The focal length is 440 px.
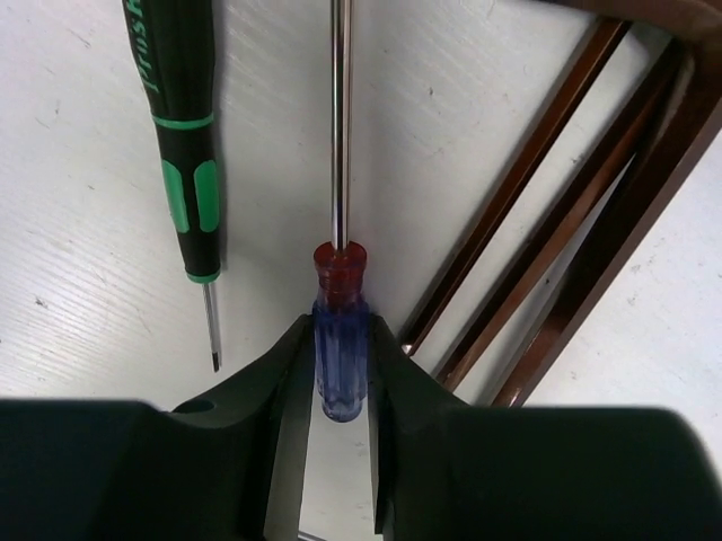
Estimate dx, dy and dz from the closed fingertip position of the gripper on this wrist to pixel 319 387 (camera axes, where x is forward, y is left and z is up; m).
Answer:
(0.003, 0.008, -0.021)

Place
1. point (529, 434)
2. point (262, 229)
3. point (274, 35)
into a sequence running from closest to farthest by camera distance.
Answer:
point (529, 434) < point (274, 35) < point (262, 229)

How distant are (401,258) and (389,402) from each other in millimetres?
58

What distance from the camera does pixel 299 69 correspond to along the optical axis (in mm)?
97

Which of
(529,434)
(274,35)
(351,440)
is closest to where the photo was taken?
(529,434)

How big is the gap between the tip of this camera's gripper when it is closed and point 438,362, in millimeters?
37

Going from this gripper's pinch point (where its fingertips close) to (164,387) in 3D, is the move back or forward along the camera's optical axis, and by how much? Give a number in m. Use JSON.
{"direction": "forward", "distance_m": 0.028}

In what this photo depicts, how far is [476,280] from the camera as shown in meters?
0.132

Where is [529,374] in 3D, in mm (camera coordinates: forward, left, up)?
(144, -55, -32)

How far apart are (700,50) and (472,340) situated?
0.094 m

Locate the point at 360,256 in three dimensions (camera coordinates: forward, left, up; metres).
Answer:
(0.123, 0.000, 0.006)

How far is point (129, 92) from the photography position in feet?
0.339

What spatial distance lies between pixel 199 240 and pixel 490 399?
0.116 metres

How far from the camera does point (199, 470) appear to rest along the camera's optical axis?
0.144 ft

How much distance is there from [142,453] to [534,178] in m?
0.104

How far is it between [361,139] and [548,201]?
0.051 metres

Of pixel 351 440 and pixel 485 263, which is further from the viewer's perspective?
pixel 351 440

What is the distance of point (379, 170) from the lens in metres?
0.112

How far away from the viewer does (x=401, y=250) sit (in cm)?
12.7

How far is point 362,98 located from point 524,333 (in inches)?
3.56

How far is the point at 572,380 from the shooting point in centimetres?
15.8

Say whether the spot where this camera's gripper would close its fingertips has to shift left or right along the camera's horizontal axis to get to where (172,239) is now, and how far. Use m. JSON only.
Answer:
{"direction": "left", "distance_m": 0.050}

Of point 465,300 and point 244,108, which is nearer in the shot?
point 244,108

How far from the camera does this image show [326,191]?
0.116m

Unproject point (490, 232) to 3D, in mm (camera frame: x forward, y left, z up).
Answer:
(119, -35, 12)

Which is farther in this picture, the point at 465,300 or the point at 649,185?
the point at 465,300

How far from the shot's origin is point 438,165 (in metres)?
0.110
